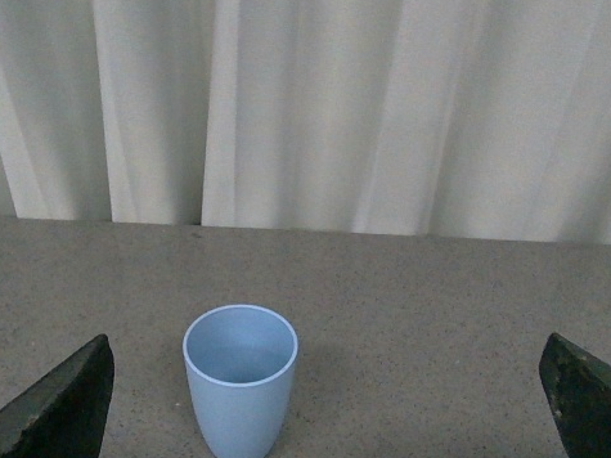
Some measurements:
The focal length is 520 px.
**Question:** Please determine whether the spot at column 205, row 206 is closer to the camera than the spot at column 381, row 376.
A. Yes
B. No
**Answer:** B

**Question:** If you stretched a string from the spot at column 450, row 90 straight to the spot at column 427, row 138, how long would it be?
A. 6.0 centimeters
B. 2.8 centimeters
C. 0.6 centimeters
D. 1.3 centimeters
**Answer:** A

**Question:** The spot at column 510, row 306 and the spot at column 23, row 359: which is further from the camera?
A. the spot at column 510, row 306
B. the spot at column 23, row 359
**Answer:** A

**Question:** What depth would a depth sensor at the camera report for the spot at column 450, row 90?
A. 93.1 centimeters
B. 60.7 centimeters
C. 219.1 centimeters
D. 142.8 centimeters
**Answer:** B

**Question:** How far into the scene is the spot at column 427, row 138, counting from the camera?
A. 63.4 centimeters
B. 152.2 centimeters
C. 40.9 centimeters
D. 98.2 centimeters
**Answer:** A

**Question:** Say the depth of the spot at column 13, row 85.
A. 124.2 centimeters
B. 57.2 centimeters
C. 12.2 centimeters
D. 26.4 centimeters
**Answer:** B

